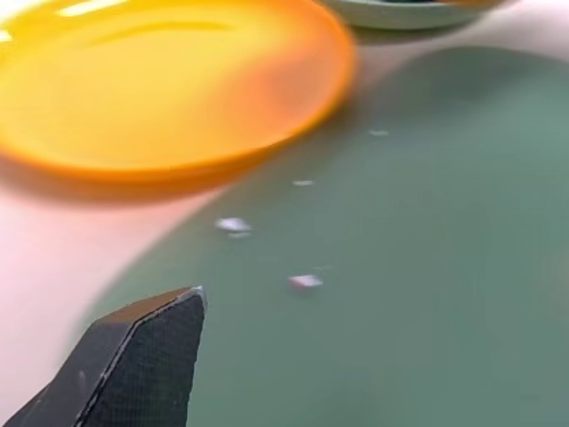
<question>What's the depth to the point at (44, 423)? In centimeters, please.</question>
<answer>~6.2 cm</answer>
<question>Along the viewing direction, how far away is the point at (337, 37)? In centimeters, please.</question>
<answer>~31.3 cm</answer>
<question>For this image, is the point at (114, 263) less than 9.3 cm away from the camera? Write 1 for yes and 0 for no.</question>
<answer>0</answer>
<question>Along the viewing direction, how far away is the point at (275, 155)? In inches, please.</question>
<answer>~10.1 in</answer>
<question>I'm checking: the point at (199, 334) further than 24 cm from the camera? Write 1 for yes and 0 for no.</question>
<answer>0</answer>
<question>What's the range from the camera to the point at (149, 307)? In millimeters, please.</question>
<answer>~84 mm</answer>
